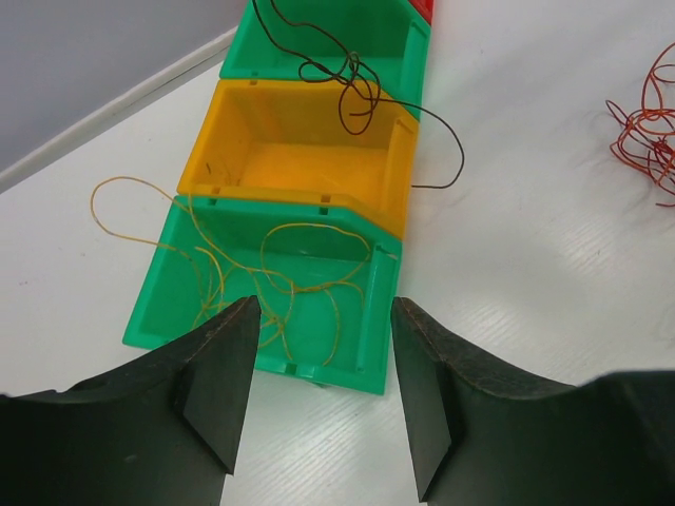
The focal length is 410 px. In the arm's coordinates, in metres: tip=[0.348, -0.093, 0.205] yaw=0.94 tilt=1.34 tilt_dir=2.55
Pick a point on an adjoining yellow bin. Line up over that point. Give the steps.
Adjoining yellow bin: pixel (275, 142)
Going straight down, the gripper lands at: (369, 376)
Gap right in the image ~ -0.089 m
Gap up in the image ~ 0.239 m
Image right, in the arm's axes = (cos(yaw), sin(yaw)) = (cos(0.94), sin(0.94)) = (0.590, 0.808)
Image up, in the arm's axes = (-sin(yaw), cos(yaw)) = (-0.808, 0.590)
Move = gap right * image right + gap up * image up = -0.089 * (0.590, 0.808) + 0.239 * (-0.808, 0.590) = (-0.246, 0.069) m
Target = tip + move = (0.348, -0.093) + (-0.246, 0.069) = (0.102, -0.024) m
Length of the move = sqrt((-0.246)**2 + 0.069**2) = 0.255 m
Lined up before the move (within 0.02 m)? 0.255 >= 0.02, so no
